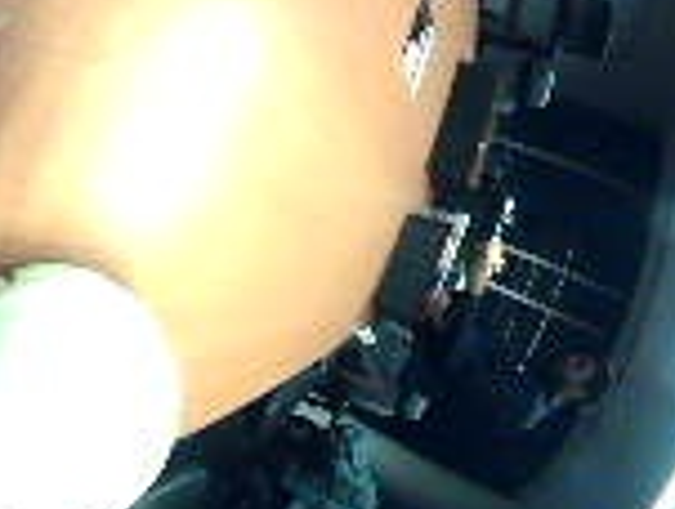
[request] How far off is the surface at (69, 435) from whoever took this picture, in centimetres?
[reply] Approx. 8.3 centimetres.
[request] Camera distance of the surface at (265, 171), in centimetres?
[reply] Approx. 29.1 centimetres.
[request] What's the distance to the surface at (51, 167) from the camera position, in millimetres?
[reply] Approx. 118 millimetres.
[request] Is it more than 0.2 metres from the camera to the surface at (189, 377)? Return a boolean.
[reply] True
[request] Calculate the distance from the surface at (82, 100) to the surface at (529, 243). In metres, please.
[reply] Approx. 5.794 metres.
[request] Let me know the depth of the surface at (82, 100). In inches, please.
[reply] Approx. 4.6 inches.
